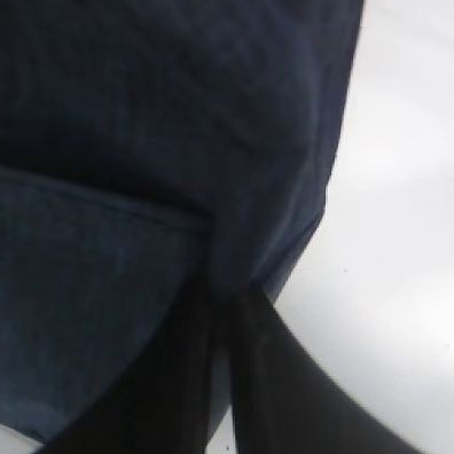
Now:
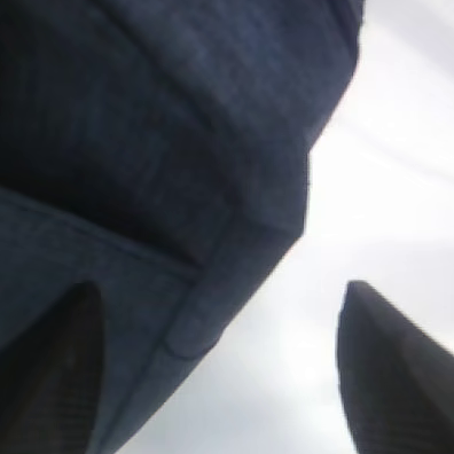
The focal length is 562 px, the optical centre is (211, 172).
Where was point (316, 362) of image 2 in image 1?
[385, 297]
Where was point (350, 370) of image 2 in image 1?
on the gripper
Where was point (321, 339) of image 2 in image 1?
[384, 273]
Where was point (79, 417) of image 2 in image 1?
on the gripper
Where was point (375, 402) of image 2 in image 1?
on the gripper
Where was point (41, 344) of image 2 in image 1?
on the gripper
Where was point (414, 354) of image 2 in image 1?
on the gripper
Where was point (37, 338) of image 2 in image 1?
on the gripper
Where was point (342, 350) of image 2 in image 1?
on the gripper
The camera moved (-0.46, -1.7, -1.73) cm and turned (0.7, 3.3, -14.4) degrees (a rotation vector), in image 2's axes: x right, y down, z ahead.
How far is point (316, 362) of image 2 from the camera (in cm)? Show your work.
In image 1: (385, 297)
Lens distortion: small
With the camera's turn undone = (385, 297) rotated by (-0.7, -3.3, 14.4) degrees = (314, 337)
Disparity in y = 337 - 362 = -25 px
Pixels from centre = 337 - 172 = 165 px
Depth = (focal length * move down - pixels from centre * move ahead) / disparity = (562 * (-1.7) - 165 * (-1.73)) / (-25) = (-955.4 - (-285.45)) / (-25) = -669.95 / (-25) = 26.8 cm
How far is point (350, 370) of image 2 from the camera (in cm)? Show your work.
In image 1: it moves with the camera, so can't triangulate
Estimated depth ≈ 10.9 cm
